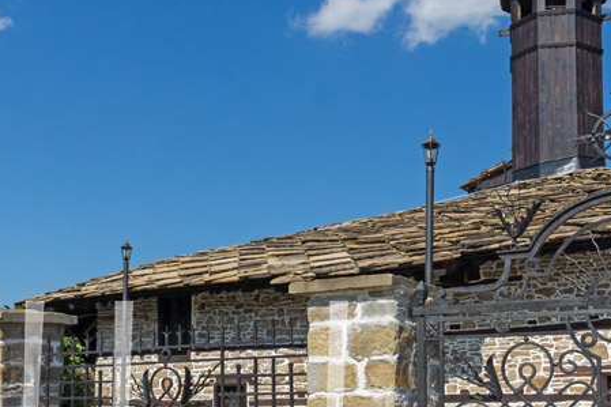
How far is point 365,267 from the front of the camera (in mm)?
10709

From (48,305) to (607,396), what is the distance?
41.1ft

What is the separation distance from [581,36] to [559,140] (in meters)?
1.97

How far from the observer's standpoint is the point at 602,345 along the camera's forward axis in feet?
34.2

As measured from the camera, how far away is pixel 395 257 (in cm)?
1082

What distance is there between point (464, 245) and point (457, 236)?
0.81 meters

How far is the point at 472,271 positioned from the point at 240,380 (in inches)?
264

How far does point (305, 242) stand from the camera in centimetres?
1394

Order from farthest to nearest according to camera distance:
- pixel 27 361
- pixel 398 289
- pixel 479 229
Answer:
pixel 479 229
pixel 27 361
pixel 398 289

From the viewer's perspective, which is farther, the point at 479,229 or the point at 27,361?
the point at 479,229

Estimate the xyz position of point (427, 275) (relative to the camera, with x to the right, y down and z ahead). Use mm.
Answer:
(708, 417, 4794)

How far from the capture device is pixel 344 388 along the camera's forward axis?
182 inches

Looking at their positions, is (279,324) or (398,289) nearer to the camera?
(398,289)

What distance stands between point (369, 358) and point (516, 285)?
6.99 m

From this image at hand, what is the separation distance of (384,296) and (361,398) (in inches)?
22.8

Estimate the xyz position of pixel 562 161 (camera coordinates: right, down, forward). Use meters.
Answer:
(4.67, -0.76, 15.13)

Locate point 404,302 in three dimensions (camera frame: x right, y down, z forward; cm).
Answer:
(55, 55, 460)

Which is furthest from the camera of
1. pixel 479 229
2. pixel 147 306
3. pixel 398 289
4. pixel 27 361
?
pixel 147 306

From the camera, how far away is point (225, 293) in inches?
532

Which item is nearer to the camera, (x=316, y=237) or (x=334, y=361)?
(x=334, y=361)

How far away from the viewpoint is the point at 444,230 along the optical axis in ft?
39.2

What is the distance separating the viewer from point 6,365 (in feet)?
19.9

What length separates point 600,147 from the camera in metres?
4.66
